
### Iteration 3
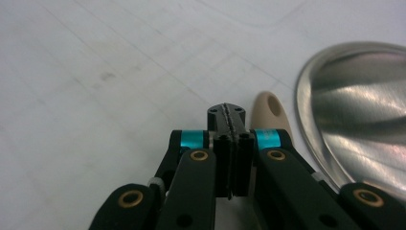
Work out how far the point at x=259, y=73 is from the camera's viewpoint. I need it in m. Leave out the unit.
0.144
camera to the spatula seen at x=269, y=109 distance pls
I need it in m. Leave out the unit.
0.095
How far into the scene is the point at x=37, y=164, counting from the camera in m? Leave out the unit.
0.106
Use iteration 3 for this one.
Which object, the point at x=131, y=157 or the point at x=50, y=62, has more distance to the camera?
point at x=50, y=62
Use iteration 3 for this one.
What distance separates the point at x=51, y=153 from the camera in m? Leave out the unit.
0.109

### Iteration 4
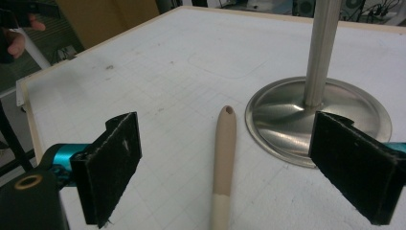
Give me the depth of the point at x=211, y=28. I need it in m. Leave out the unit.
0.507
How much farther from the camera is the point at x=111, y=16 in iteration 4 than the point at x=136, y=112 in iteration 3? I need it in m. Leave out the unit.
1.607
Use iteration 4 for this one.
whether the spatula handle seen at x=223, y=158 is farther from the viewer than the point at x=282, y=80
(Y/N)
N.
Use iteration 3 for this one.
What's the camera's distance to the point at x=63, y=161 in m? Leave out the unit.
0.107
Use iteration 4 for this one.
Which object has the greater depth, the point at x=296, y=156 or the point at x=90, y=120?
point at x=90, y=120
